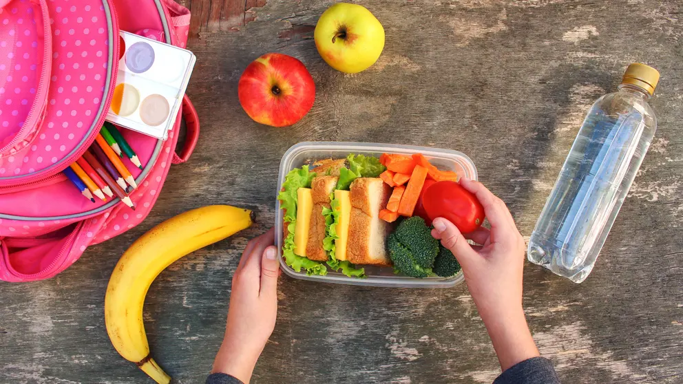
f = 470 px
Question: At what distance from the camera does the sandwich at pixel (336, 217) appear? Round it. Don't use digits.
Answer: Forty centimetres.

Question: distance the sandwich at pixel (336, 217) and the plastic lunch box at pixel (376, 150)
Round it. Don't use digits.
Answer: Nine centimetres.

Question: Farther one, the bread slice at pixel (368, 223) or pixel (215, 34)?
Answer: Pixel (215, 34).

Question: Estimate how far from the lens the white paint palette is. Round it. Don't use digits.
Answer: Forty-one centimetres.

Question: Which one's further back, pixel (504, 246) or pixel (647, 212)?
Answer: Pixel (647, 212).

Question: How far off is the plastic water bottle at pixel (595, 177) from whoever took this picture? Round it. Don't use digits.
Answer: Forty-eight centimetres.

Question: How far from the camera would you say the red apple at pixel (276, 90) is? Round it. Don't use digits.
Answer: Forty-six centimetres.

